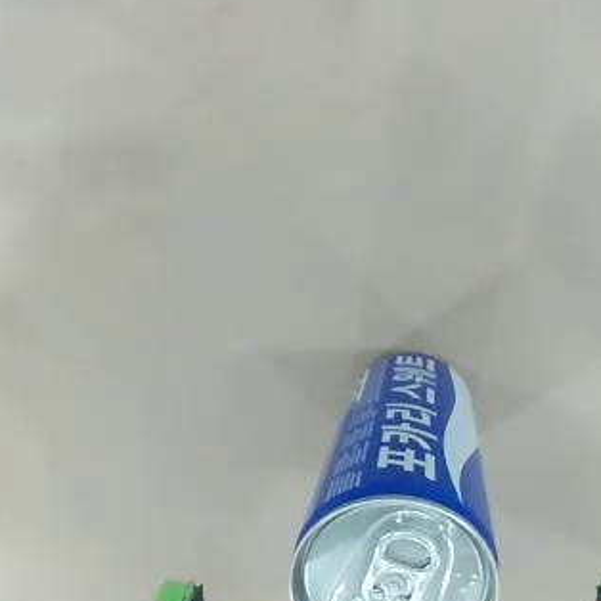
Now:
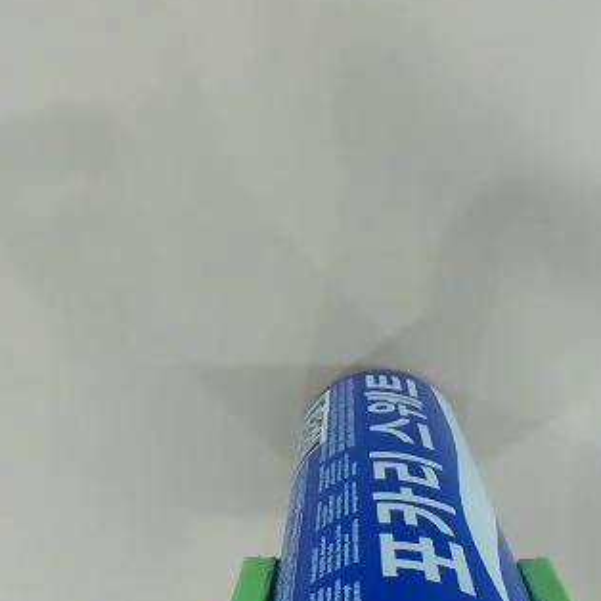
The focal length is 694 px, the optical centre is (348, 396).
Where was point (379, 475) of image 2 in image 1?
[390, 416]
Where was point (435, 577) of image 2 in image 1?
[410, 469]
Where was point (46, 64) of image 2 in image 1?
[150, 113]
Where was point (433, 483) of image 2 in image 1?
[426, 422]
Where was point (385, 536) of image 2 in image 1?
[384, 448]
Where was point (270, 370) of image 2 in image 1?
[326, 352]
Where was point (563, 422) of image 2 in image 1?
[560, 397]
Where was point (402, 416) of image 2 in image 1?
[417, 382]
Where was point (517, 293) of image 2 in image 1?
[519, 293]
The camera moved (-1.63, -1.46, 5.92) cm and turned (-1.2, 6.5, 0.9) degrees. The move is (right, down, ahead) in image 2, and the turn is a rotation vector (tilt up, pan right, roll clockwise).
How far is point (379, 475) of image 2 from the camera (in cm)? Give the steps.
Same point in image 1: (390, 416)
Lens distortion: small
With the camera's turn undone = (390, 416) rotated by (1.2, -6.5, -0.9) degrees = (311, 401)
Shift in y = 401 - 475 = -74 px
Pixels from centre = 401 - 396 = 5 px
Depth = (focal length * move down - pixels from centre * move ahead) / shift = (694 * (-1.46) - 5 * 5.92) / (-74) = (-1013.24 - 29.6) / (-74) = -1042.84 / (-74) = 14.1 cm
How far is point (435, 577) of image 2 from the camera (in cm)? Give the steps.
Same point in image 1: (410, 469)
Lens distortion: small
With the camera's turn undone = (410, 469) rotated by (1.2, -6.5, -0.9) degrees = (332, 454)
Shift in y = 454 - 577 = -123 px
Pixels from centre = 454 - 396 = 58 px
Depth = (focal length * move down - pixels from centre * move ahead) / shift = (694 * (-1.46) - 58 * 5.92) / (-123) = (-1013.24 - 343.36) / (-123) = -1356.6 / (-123) = 11.0 cm
